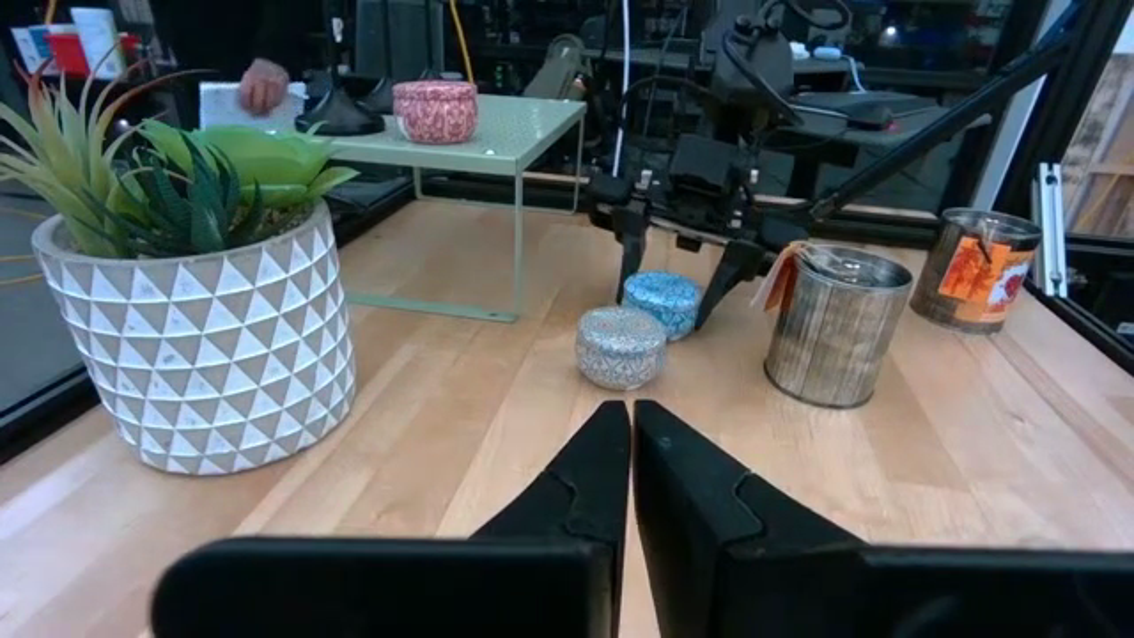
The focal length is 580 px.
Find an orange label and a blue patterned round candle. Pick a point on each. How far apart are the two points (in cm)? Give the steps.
Orange label: pixel (982, 282), depth ≈ 46.5 cm
Blue patterned round candle: pixel (663, 293), depth ≈ 44.3 cm
Gap in the image plane ≈ 26.6 cm
Depth gap = 46.5 - 44.3 = 2.2 cm
Straight-line distance = √(gap in the image plane² + depth gap²) = √(26.6² + 2.2²) = 26.7 cm
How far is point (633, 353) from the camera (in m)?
0.372
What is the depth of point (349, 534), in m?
0.270
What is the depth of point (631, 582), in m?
0.255
